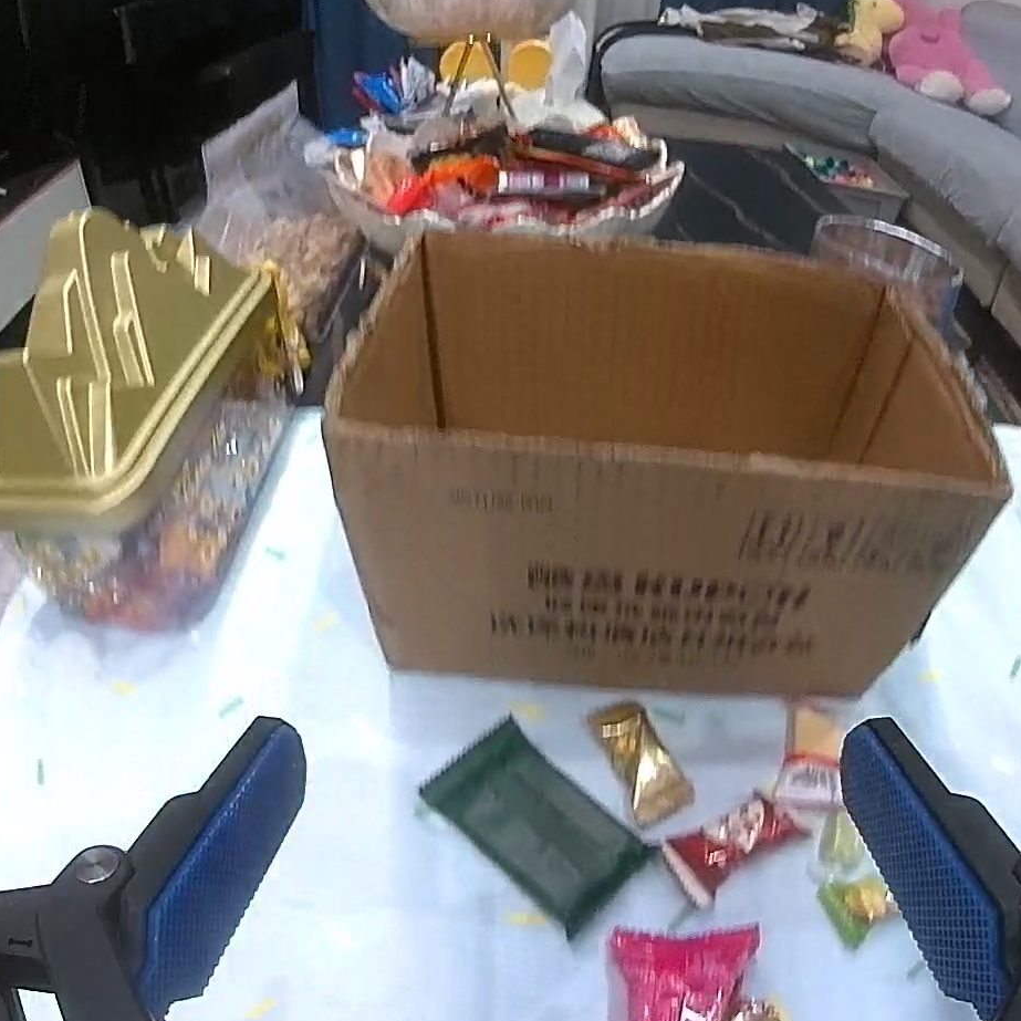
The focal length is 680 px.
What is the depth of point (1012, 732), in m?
0.296
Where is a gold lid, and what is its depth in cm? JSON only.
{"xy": [128, 402], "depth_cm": 25.9}
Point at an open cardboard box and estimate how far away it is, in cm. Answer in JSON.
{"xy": [670, 490], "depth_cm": 20.5}
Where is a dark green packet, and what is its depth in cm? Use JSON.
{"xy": [532, 822], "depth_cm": 25.9}
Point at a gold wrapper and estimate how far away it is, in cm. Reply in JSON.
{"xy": [643, 761], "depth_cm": 27.9}
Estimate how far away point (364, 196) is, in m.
0.419
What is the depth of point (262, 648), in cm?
31.4
